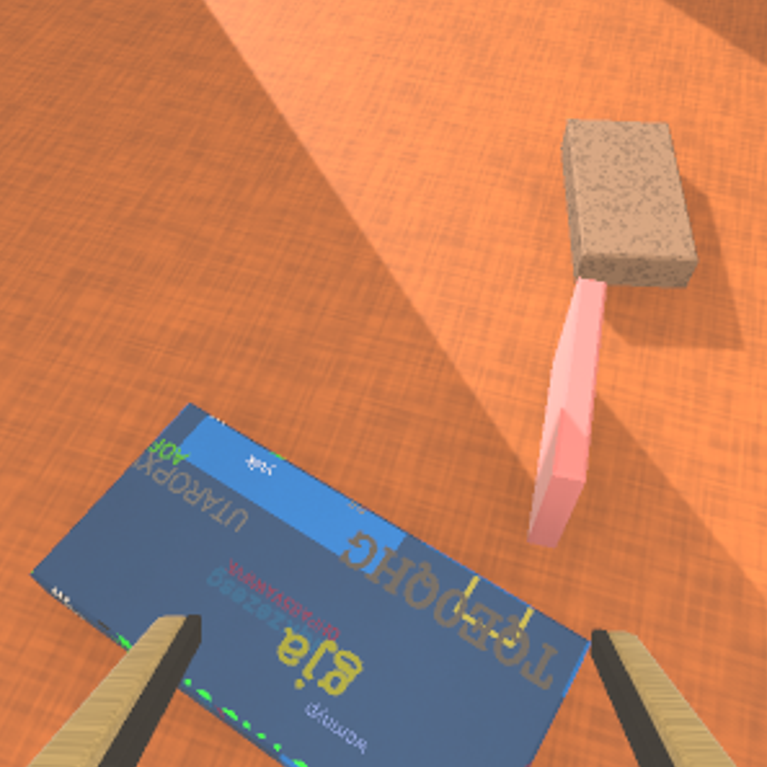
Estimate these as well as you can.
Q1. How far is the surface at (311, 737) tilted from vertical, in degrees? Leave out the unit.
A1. 90

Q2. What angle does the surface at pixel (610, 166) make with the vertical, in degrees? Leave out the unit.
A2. 90

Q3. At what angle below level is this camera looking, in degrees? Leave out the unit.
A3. 56

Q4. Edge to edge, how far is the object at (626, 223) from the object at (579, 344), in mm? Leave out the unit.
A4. 28

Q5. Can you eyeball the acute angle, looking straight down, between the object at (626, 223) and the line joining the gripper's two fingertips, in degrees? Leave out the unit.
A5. 89

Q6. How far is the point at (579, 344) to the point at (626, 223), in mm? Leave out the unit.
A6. 67

